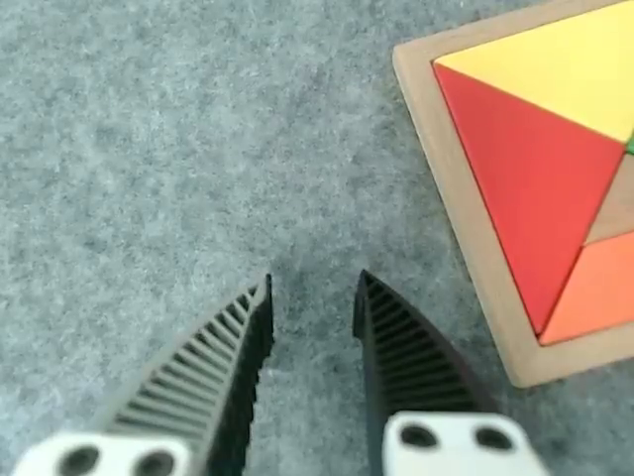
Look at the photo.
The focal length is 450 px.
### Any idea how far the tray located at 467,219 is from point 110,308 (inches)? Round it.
Around 4 inches.

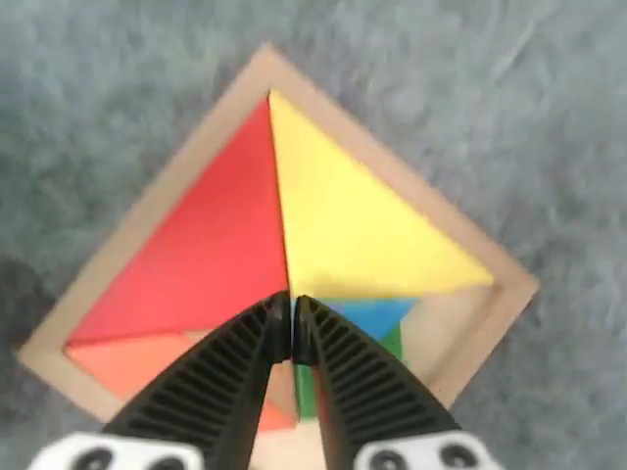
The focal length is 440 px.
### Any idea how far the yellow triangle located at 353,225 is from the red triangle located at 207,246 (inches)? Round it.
Around 2 inches.

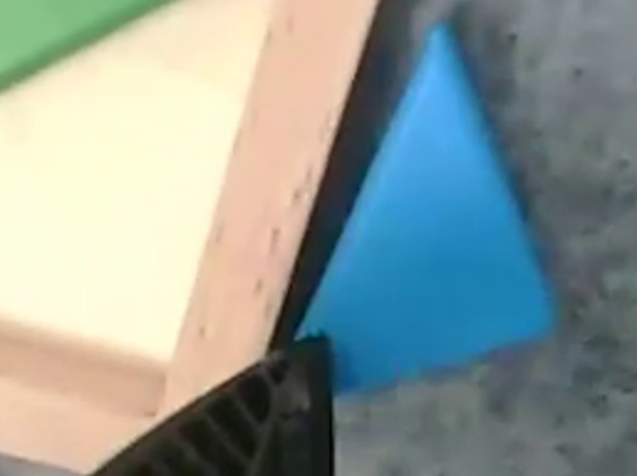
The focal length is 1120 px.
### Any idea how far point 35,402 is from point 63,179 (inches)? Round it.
Around 1 inch.

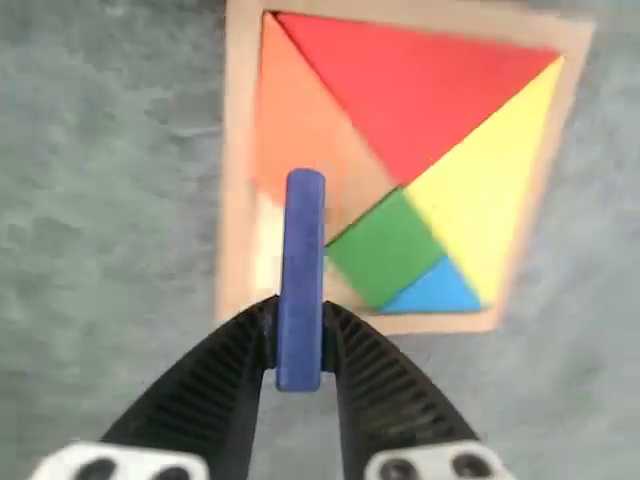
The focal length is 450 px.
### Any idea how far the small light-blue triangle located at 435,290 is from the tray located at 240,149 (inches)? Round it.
Around 4 inches.

